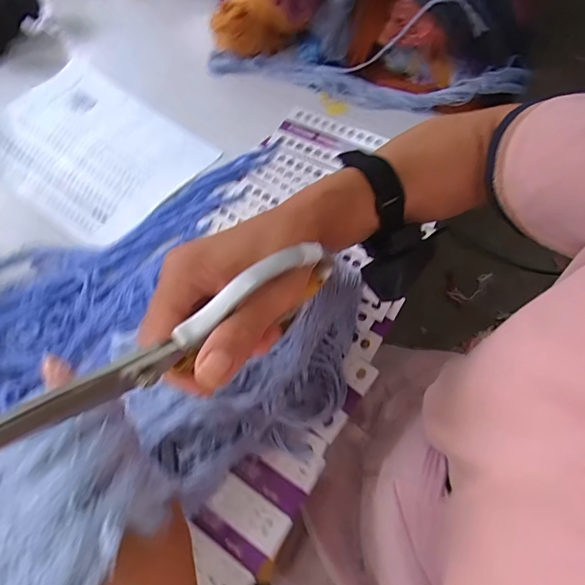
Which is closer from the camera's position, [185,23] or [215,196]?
[215,196]

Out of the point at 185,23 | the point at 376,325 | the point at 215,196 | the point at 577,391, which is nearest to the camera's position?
the point at 577,391

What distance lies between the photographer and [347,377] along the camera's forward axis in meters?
0.422

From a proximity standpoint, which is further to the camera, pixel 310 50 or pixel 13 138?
pixel 310 50

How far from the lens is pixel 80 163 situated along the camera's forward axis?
0.551 meters

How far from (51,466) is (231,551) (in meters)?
0.199

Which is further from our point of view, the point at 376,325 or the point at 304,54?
the point at 304,54

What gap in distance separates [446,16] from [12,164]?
0.612 meters

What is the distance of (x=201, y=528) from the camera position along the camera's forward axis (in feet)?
1.210

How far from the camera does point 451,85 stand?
58.2 cm

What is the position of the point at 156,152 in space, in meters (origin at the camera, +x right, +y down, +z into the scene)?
(-0.184, -0.190, 0.562)

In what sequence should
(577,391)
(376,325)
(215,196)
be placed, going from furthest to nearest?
(215,196) > (376,325) > (577,391)

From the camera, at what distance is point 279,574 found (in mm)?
446

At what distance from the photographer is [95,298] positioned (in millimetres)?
454

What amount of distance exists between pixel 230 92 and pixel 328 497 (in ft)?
1.966

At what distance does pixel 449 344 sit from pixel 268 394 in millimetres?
950

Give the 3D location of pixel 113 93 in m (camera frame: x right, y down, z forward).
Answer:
(-0.263, -0.294, 0.609)

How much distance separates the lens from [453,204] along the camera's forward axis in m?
0.339

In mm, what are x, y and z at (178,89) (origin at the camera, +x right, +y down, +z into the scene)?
(-189, -337, 681)

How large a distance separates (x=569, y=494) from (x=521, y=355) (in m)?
0.079

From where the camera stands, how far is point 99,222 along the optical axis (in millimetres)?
511

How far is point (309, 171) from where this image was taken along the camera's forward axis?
1.806 feet

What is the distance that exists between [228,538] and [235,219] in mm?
328
